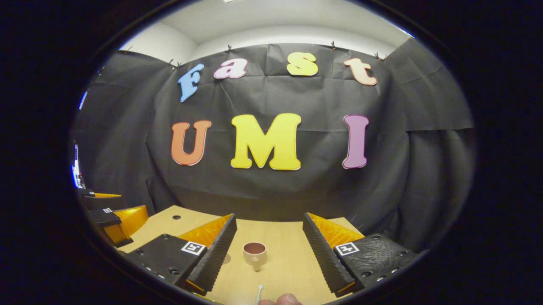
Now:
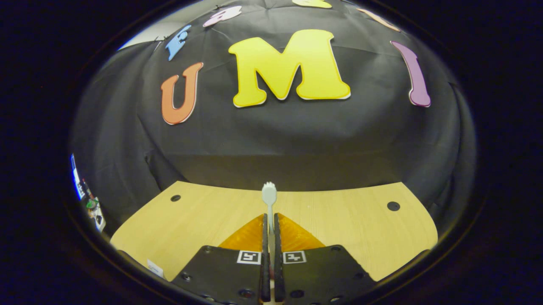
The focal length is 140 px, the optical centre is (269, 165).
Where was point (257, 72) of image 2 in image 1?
[248, 146]
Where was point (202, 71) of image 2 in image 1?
[209, 130]
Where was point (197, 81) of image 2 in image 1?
[205, 137]
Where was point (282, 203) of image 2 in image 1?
[253, 228]
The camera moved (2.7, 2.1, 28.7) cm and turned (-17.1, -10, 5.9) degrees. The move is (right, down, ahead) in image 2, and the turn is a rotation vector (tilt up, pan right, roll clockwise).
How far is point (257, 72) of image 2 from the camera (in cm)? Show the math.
In image 1: (248, 146)
Lens distortion: too large to triangulate
Depth by eye ≈ 33.9 cm
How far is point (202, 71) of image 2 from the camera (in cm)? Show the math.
In image 1: (209, 130)
Lens distortion: too large to triangulate
Depth by eye ≈ 39.6 cm
